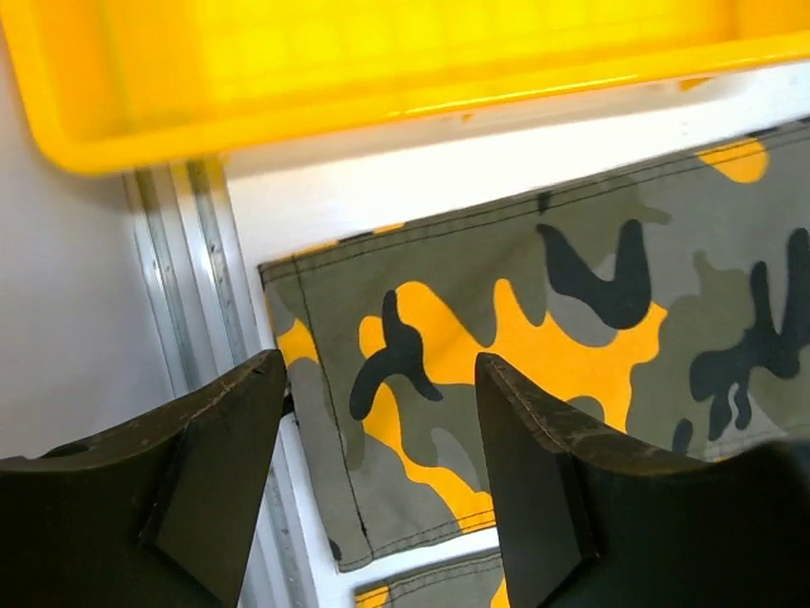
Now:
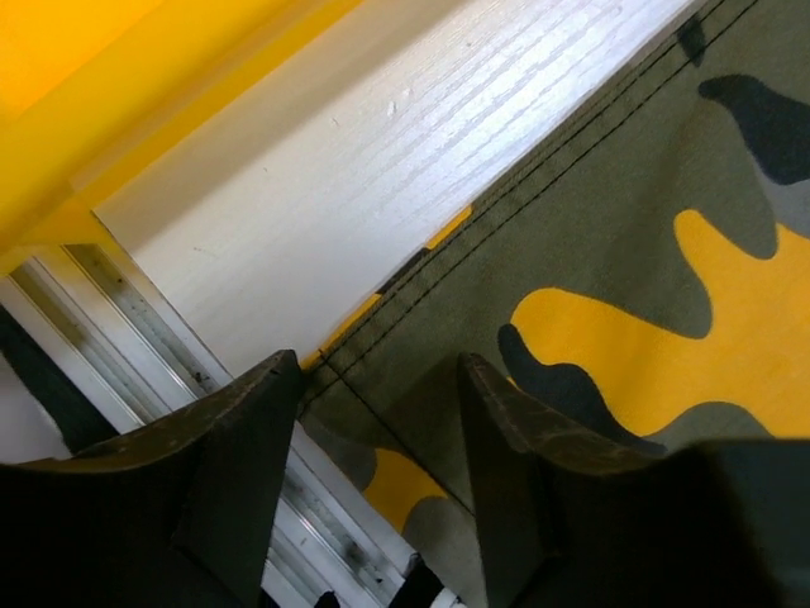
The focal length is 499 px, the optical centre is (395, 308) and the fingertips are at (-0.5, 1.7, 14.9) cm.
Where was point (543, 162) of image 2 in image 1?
[449, 221]
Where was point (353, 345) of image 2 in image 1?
[312, 260]
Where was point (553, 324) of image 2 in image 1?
[416, 303]
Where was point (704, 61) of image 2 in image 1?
[544, 214]
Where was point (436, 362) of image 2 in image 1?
[348, 291]
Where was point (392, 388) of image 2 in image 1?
[320, 291]
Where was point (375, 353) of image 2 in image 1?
[321, 270]
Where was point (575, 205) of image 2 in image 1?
[454, 250]
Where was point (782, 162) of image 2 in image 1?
[560, 281]
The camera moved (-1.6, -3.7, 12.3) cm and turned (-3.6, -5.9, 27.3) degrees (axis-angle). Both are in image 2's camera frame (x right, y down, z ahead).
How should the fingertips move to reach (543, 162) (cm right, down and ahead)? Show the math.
Match in image 1: (449, 221)
Lens distortion: small
Corrected for the turn = (449, 221) rotated by (3.6, 5.9, -27.3) degrees = (446, 160)
Disparity in x = 446 - 543 = -97 px
Pixels from centre = 446 - 395 = 51 px
Depth = (focal length × move right - pixels from centre × move ahead) / disparity = (499 × (-1.6) - 51 × 12.3) / (-97) = (-798.4 - 627.3) / (-97) = -1425.7 / (-97) = 14.7 cm
Right of the camera = (x - centre x) × depth / focal length = (543 - 395) × 14.7 / 499 = 4.4 cm
Down from the camera = (y - centre y) × depth / focal length = (162 - 308) × 14.7 / 499 = -4.3 cm
From the fingertips = (right, down, depth) - fingertips = (4.4, -4.3, 14.7) - (-0.5, 1.7, 14.9) = (4.9, -6.0, -0.2) cm
Would closing now pinch that exact spot? no
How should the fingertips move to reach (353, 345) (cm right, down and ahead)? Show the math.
Match in image 1: (312, 260)
Lens distortion: small
Corrected for the turn = (312, 260) rotated by (3.6, 5.9, -27.3) degrees = (342, 261)
Disparity in y = 261 - 345 = -84 px
Pixels from centre = 261 - 308 = -47 px
Depth = (focal length × move down - pixels from centre × move ahead) / disparity = (499 × (-3.7) - (-47) × 12.3) / (-84) = (-1846.3 - (-578.1)) / (-84) = -1268.2 / (-84) = 15.1 cm
Right of the camera = (x - centre x) × depth / focal length = (353 - 395) × 15.1 / 499 = -1.3 cm
Down from the camera = (y - centre y) × depth / focal length = (345 - 308) × 15.1 / 499 = 1.1 cm
From the fingertips = (right, down, depth) - fingertips = (-1.3, 1.1, 15.1) - (-0.5, 1.7, 14.9) = (-0.8, -0.6, 0.2) cm
Would closing now pinch that exact spot? maybe
